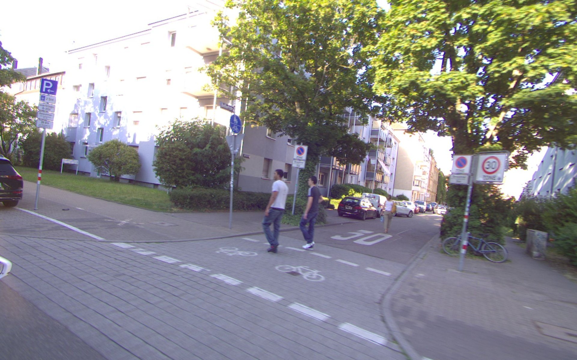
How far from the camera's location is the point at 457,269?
7.48 metres

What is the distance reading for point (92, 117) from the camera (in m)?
27.6

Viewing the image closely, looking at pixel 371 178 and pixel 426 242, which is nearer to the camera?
pixel 426 242

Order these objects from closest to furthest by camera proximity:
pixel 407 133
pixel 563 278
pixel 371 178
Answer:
pixel 563 278 → pixel 407 133 → pixel 371 178

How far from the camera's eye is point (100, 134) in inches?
1077

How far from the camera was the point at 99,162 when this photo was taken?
20.6 metres

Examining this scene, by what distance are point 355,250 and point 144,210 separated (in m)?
7.56

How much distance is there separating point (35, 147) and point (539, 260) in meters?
36.1

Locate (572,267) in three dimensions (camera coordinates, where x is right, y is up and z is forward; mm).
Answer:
(8722, -2363, 9164)

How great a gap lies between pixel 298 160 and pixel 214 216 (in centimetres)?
404

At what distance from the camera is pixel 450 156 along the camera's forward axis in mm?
11009

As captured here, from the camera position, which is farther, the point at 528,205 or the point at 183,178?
the point at 528,205

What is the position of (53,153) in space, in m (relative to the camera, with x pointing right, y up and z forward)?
(-21.33, 3.01, 26.80)

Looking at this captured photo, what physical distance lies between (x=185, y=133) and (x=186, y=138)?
30cm

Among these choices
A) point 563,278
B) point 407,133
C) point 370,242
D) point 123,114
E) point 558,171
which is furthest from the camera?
point 123,114

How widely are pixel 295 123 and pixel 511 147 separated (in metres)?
9.56

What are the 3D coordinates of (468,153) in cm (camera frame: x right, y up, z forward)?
(612, 115, 1019)

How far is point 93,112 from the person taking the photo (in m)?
27.6

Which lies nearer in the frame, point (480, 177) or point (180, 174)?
point (480, 177)

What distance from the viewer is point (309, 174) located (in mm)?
13888

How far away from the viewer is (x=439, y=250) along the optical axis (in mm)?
10364

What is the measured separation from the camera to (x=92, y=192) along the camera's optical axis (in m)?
14.0

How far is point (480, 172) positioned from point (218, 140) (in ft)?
35.4
